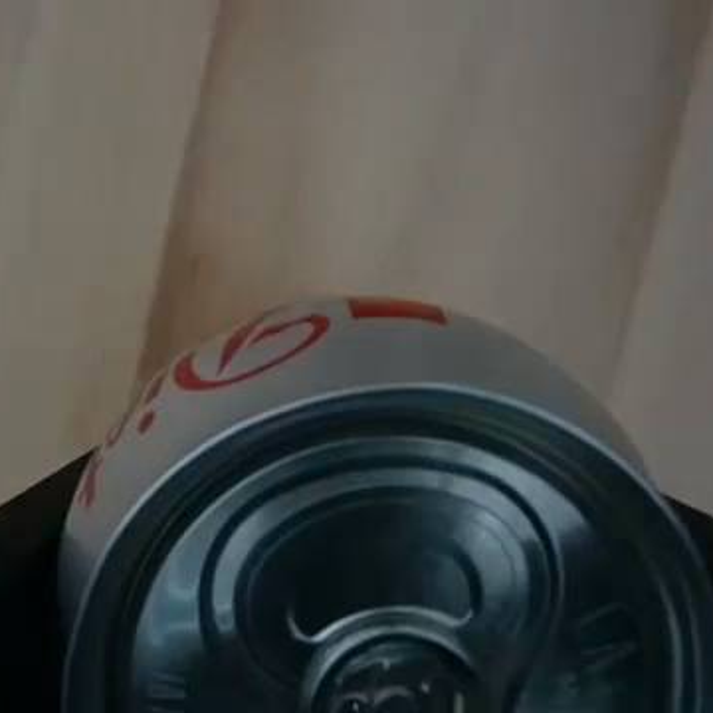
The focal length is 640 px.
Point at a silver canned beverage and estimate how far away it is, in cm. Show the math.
Position in the image: (375, 535)
Edge pixels: (76, 505), (664, 505)
Size in the image = 664 − 76 = 588 px
Actual size ≈ 6.5 cm
Depth = focal length × actual size ÷ size in the image = 640 × 6.5 ÷ 588 = 7.1 cm
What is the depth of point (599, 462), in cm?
6.8
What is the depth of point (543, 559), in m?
0.07
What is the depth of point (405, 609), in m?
0.07
